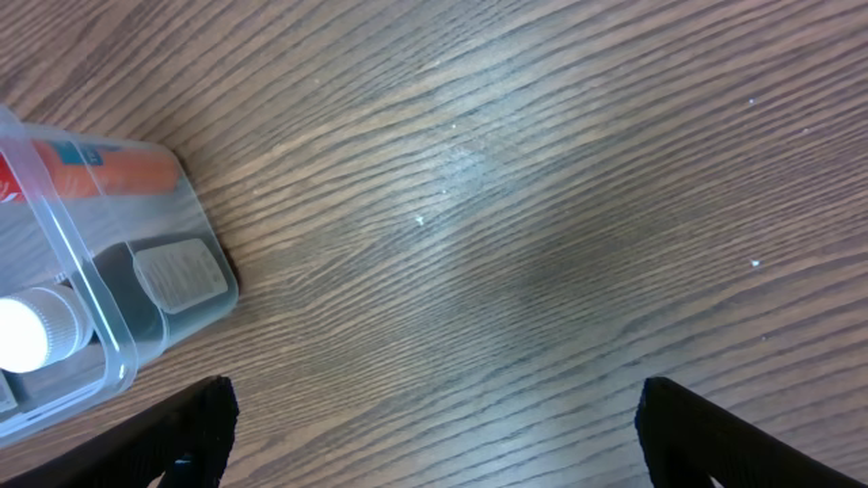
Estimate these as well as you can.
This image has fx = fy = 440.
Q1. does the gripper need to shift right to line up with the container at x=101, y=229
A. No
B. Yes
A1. A

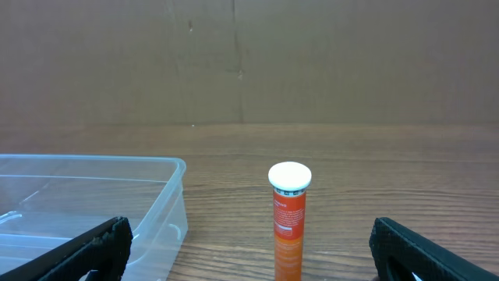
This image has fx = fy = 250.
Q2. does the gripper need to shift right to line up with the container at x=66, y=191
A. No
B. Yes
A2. A

